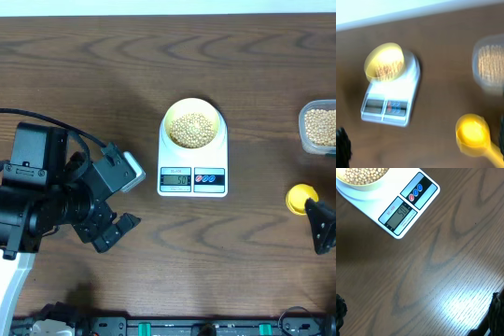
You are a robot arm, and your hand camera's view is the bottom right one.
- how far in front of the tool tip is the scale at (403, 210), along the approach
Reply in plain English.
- Measured along the approach axis, the fingertips are short of the scale at (403, 210) by 10.2 in.
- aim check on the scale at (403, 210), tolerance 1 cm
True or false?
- False
